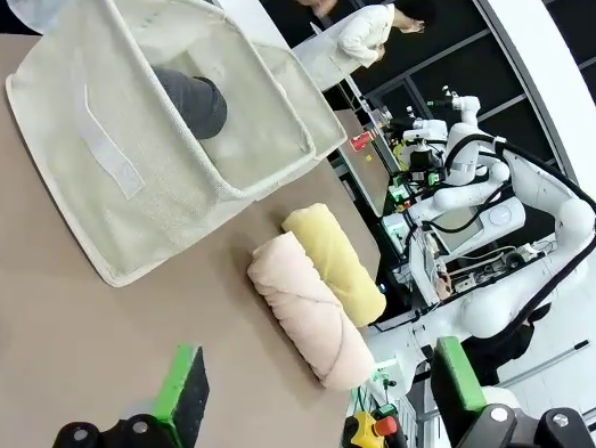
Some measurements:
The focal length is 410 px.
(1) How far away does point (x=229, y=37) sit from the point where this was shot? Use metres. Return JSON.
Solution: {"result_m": 0.495}
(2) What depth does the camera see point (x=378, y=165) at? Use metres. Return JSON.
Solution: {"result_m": 2.781}
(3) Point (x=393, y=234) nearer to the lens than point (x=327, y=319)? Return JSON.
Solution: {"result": false}
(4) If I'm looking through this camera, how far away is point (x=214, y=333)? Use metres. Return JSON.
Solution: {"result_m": 0.393}
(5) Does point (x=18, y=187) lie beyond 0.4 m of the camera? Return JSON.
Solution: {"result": false}
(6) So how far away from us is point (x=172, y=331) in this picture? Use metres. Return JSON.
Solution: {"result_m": 0.346}
